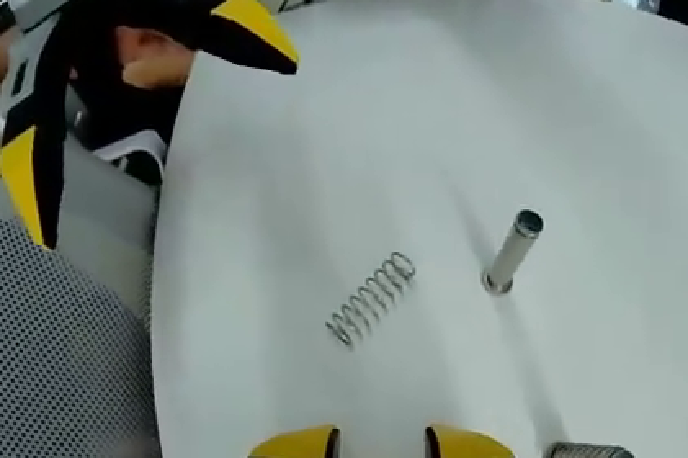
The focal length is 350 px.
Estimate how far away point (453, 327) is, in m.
0.168
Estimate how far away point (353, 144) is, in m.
0.228
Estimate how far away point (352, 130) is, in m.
0.234
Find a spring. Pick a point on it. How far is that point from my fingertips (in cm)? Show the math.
Where the fingertips would meet: at (380, 435), depth: about 12.5 cm
Spring: at (371, 298), depth: about 17.9 cm
Ahead = object depth - fingertip depth = 17.9 - 12.5 = 5.4 cm
Right of the fingertips: about -0.3 cm
Down from the fingertips: about -5.1 cm
Distance = sqrt(ahead^2 + right^2 + down^2) = sqrt(5.4^2 + (-0.3)^2 + (-5.1)^2) = 7.4 cm
